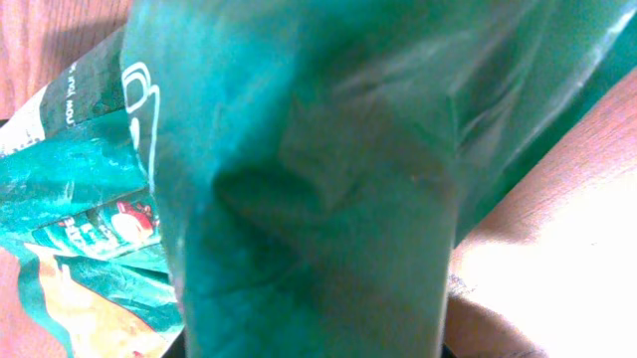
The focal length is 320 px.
The depth of the spot at pixel (27, 92) is 18.1 centimetres.
Relative to the camera, the spot at pixel (45, 49) sits at a depth of 16.2 centimetres.
The 3D distance between the spot at pixel (16, 32) and the spot at pixel (45, 49) comes to 2.4 centimetres.
Seen from the camera, the spot at pixel (16, 32) lies at a depth of 16.9 centimetres.
